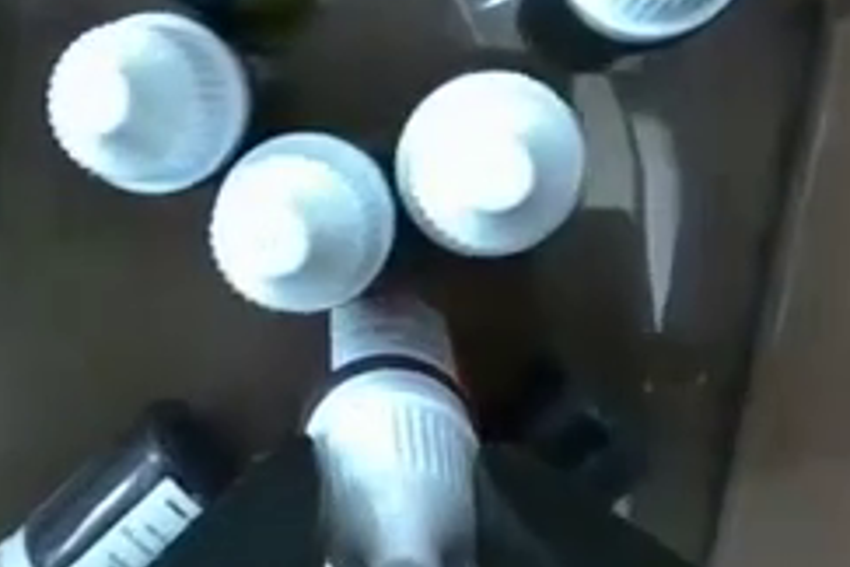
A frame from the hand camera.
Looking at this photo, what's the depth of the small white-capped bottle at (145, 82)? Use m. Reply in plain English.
The camera is separated from the small white-capped bottle at (145, 82) by 0.096 metres.
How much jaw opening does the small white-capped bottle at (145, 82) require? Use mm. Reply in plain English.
The width across the small white-capped bottle at (145, 82) works out to 17 millimetres.
